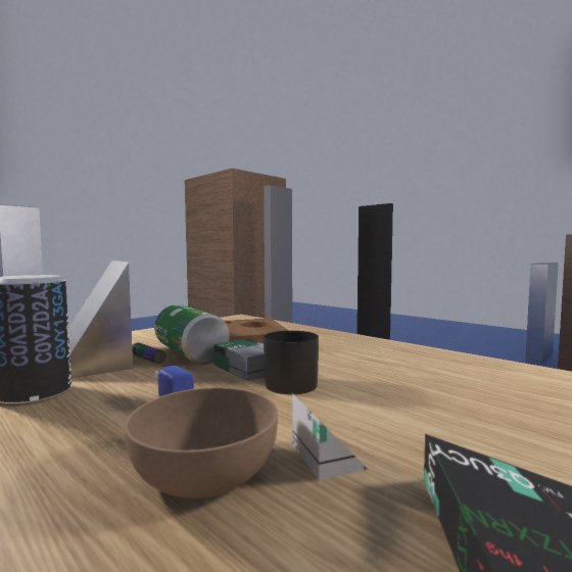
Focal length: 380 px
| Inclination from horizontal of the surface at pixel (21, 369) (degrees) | 90 |
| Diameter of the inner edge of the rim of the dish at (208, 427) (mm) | 94 |
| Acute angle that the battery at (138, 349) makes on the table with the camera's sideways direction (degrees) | 43 |
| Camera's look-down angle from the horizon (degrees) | 5 |
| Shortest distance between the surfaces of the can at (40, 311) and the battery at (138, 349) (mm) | 100 |
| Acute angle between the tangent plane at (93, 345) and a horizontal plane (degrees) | 90 |
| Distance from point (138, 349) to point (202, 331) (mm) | 106 |
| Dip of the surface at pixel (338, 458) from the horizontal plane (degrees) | 90 |
